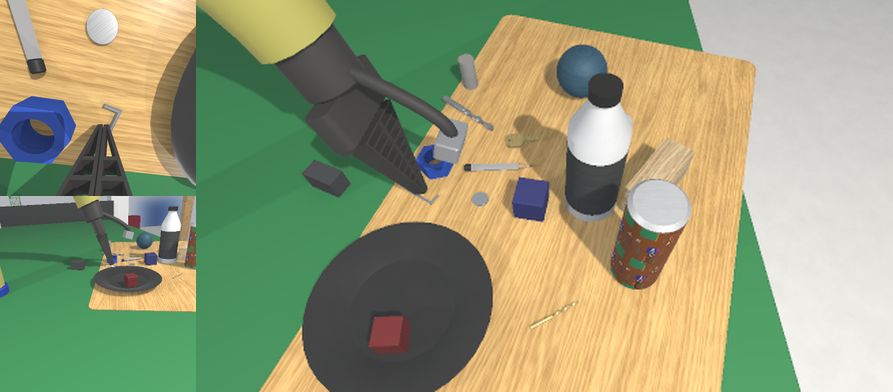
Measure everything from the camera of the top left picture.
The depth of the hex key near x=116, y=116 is 94 millimetres.
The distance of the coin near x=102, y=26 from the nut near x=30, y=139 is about 91 millimetres.
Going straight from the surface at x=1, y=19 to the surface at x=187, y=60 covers 125 millimetres.
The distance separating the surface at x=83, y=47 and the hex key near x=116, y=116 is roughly 54 millimetres.
